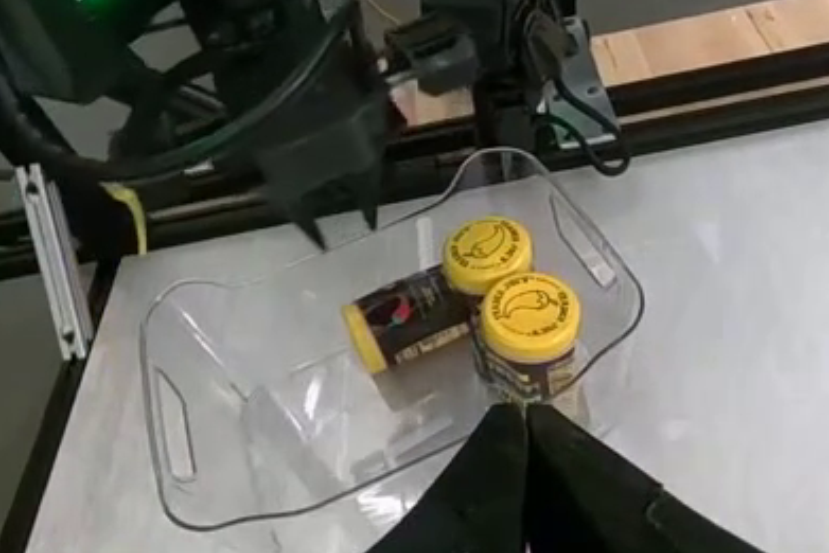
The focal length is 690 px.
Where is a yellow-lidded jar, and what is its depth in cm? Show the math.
Location: (528, 310)
Edge pixels: (482, 336), (577, 336)
Apparent size = 577 - 482 = 95 px
Actual size ≈ 4.6 cm
Distance from the camera = focal length · actual size / apparent size = 690 · 4.6 / 95 = 33.4 cm
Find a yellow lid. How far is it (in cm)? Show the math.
Location: (486, 251)
Edge pixels: (445, 275), (525, 231)
Apparent size = √((525 - 445)² + (275 - 231)²) = 91 px
Actual size ≈ 5.0 cm
Distance from the camera = focal length · actual size / apparent size = 690 · 5.0 / 91 = 37.9 cm
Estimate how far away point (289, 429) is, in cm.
45.6
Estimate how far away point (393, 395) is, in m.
0.46
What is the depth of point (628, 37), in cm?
65.8
